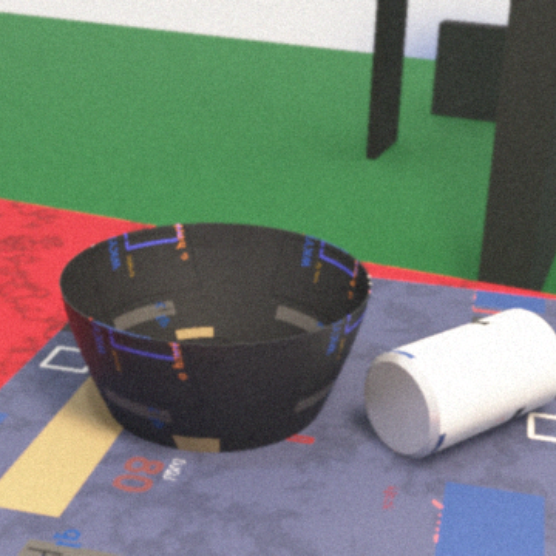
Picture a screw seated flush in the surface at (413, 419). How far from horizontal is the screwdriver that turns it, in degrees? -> 0
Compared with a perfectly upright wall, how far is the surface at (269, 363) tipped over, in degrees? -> 13
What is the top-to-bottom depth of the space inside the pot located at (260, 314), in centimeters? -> 8.0
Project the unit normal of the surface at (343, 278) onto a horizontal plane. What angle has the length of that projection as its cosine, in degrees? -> 13
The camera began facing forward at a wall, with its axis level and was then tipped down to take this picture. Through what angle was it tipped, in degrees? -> 23
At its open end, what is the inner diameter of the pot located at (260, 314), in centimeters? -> 19.6
